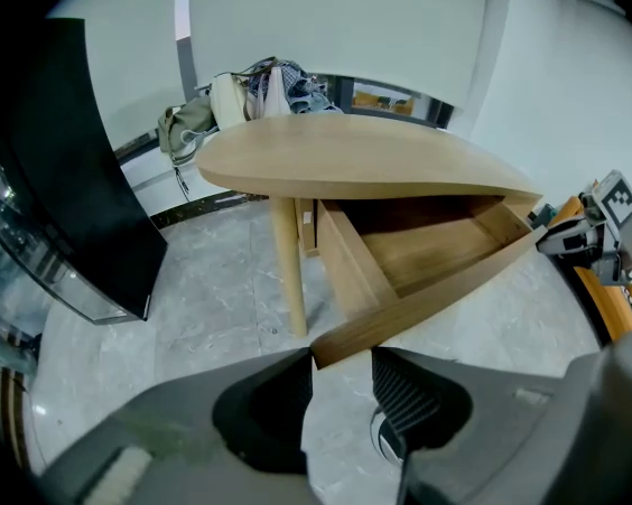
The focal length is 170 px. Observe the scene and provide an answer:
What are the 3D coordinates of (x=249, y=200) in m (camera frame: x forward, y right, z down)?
(0.905, -0.373, -0.287)

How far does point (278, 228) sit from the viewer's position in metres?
0.236

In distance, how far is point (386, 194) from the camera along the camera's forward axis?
0.122 meters

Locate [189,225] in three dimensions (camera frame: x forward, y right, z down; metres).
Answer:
(0.819, -0.686, -0.150)

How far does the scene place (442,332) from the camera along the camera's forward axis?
424 millimetres

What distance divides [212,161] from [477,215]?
0.448 meters

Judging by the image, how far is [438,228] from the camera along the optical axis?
23.5cm

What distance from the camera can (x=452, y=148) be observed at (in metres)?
0.253

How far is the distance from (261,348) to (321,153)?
494mm

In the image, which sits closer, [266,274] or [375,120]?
[375,120]

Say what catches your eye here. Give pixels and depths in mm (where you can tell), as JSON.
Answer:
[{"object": "round table leg", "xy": [288, 263], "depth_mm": 277}, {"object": "black cabinet", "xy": [86, 186]}]

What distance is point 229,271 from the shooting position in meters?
0.615

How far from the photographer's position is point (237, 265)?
63.2 centimetres

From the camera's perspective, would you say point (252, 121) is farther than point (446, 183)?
Yes

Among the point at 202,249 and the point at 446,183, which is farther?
the point at 202,249

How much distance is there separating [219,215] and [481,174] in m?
1.027

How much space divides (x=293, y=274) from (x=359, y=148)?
8.64 inches

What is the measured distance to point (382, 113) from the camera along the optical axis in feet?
2.958
